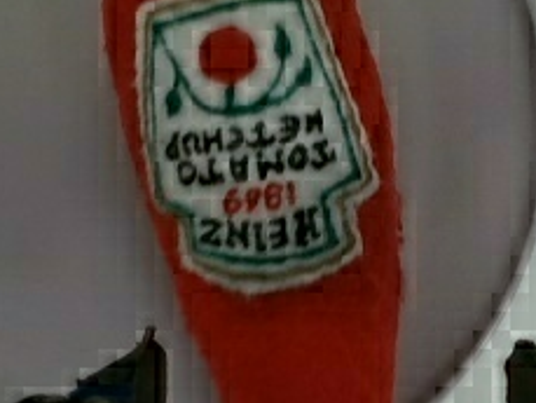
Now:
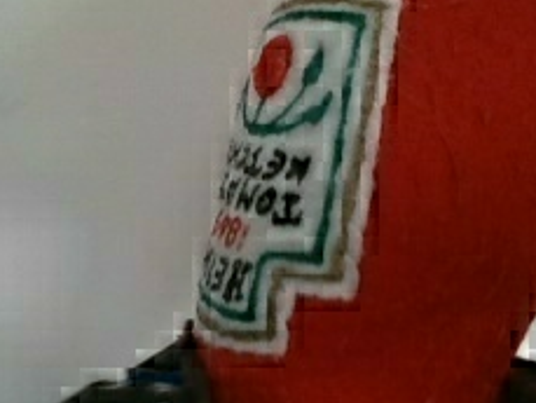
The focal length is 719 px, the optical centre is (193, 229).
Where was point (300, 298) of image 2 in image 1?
moved
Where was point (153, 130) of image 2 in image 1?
out of view
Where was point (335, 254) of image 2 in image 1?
moved
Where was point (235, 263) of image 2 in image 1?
moved
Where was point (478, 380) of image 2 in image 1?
moved
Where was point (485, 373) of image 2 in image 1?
moved
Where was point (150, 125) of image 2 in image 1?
out of view
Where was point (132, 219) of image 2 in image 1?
out of view
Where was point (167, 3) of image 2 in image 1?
out of view
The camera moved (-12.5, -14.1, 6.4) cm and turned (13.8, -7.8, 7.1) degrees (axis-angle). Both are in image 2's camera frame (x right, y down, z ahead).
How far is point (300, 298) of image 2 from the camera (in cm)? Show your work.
Same point in image 1: it moved, so can't triangulate
Depth by eye: about 12.6 cm
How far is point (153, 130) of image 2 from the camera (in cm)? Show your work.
Same point in image 1: out of view, so can't triangulate
Depth by eye: about 20.6 cm
